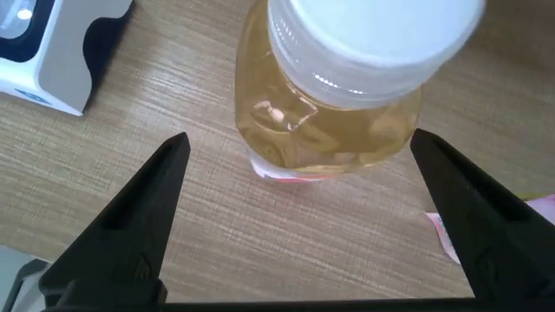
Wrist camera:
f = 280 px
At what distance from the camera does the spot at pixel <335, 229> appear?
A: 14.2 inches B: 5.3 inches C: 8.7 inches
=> C
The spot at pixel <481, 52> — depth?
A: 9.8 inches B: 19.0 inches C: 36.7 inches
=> A
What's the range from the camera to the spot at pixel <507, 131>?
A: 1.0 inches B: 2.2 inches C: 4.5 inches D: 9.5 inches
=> D
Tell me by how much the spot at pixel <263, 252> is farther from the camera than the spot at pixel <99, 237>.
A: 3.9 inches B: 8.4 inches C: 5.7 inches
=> C
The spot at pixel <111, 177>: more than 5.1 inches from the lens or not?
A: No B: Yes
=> B
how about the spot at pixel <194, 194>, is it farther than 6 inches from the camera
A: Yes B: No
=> A
